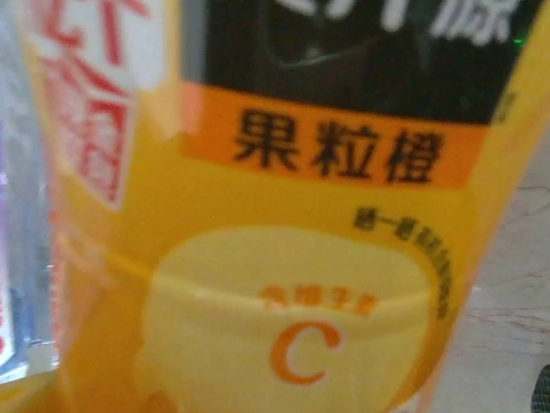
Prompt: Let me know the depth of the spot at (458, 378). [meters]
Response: 0.098 m.

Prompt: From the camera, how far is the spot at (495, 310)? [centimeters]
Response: 8.9 cm.

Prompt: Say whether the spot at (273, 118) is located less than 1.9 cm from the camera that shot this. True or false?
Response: False.

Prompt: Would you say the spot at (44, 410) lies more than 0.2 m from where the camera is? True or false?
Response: False.

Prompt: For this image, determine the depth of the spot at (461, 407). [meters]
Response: 0.100 m.

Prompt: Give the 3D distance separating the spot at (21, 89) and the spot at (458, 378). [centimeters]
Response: 13.2 cm.

